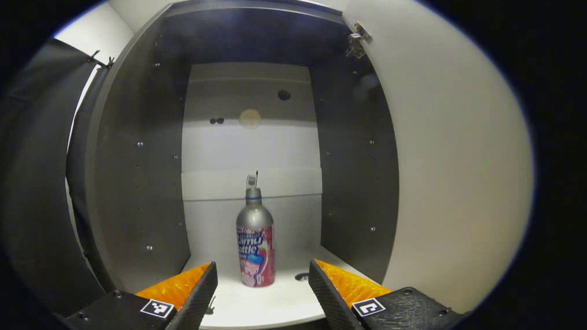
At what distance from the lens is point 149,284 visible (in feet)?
0.435

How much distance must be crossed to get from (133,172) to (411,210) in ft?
1.165

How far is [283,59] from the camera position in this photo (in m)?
0.457

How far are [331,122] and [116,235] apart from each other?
1.435ft

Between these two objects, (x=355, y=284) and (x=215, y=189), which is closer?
(x=355, y=284)

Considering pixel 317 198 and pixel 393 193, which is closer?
pixel 393 193

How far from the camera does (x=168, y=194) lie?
27.8 centimetres

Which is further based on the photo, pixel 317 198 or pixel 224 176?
pixel 317 198

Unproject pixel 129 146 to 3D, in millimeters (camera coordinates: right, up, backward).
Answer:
(-194, 33, -156)

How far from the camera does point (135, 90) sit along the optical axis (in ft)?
0.506

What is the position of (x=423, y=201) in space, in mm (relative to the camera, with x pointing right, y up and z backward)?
(160, -43, -179)

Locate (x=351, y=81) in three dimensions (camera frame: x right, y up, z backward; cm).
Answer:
(11.6, 18.3, -31.1)

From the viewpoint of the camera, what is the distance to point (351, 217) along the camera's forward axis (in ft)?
1.076

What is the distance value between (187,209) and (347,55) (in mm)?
509

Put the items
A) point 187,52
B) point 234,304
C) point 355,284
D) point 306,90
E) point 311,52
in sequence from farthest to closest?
1. point 306,90
2. point 311,52
3. point 187,52
4. point 234,304
5. point 355,284

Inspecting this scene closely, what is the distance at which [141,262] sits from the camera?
5.36 inches

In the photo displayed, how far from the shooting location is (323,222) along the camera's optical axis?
0.432m

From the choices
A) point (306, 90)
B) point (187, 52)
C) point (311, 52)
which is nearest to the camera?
point (187, 52)

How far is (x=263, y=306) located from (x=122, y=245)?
0.212 meters

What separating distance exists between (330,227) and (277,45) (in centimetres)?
51.5

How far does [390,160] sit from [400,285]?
202mm

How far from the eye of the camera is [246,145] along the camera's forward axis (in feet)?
1.376

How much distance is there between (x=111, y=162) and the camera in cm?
12.0
